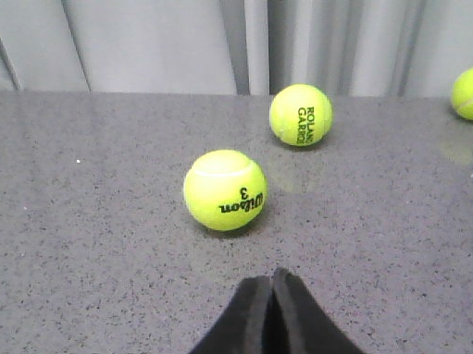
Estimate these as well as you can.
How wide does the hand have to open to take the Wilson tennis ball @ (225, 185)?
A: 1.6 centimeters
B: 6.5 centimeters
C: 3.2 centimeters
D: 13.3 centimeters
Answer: B: 6.5 centimeters
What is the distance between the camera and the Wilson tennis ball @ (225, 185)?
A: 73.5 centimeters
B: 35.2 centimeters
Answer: B: 35.2 centimeters
